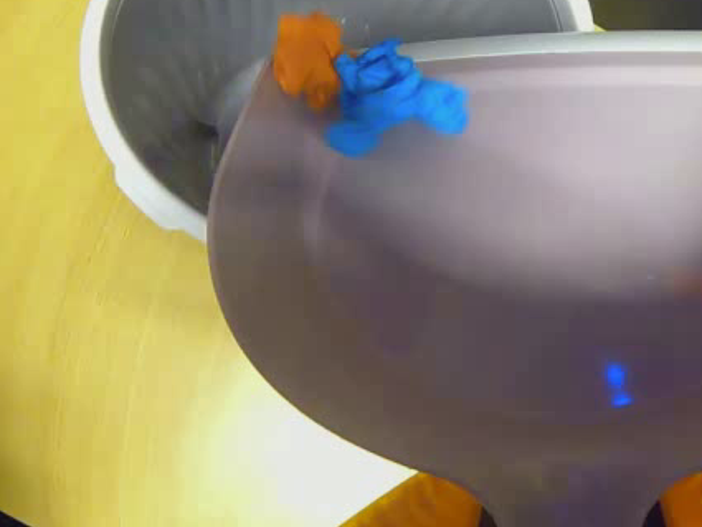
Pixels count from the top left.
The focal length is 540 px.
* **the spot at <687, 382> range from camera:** 13 cm
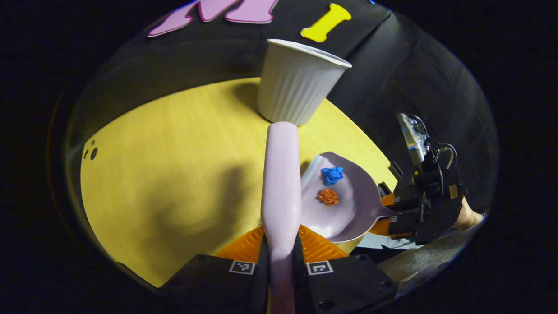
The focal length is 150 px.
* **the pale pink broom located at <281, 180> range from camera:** 11 cm
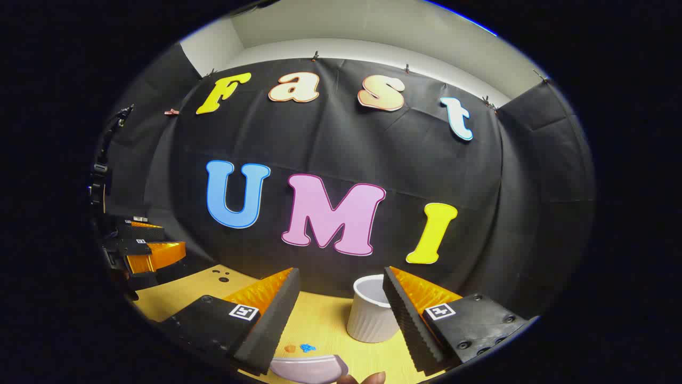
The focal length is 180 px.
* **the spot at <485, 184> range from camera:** 60 cm
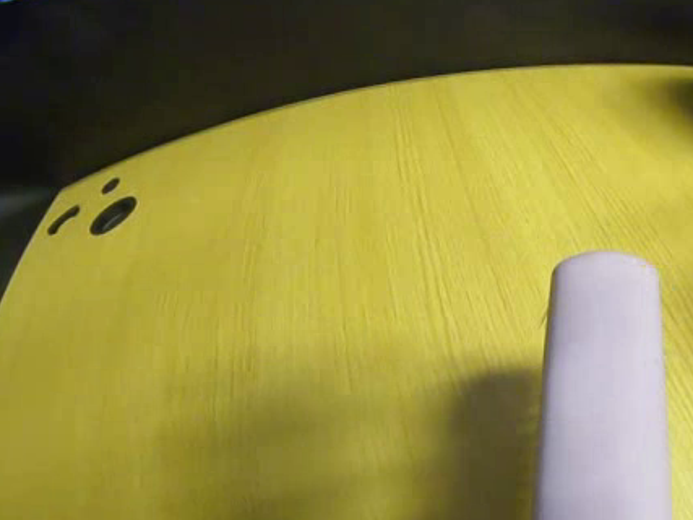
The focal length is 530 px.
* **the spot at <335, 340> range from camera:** 24 cm
